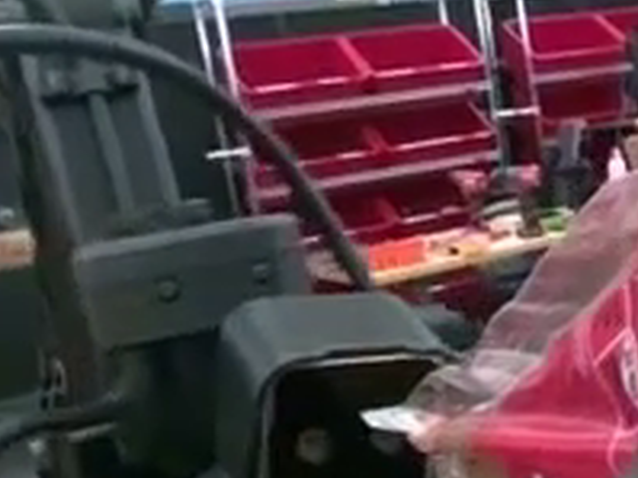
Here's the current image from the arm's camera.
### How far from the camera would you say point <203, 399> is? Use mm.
296 millimeters from the camera.

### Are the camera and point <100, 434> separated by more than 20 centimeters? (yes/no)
Yes

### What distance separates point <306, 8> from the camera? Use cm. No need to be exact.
The camera is 453 centimeters from point <306, 8>.

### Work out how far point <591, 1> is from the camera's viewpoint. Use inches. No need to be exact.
I'd say 183 inches.

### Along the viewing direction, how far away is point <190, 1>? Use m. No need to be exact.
Close to 4.60 meters.

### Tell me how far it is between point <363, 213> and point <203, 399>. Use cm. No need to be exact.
~386 centimeters

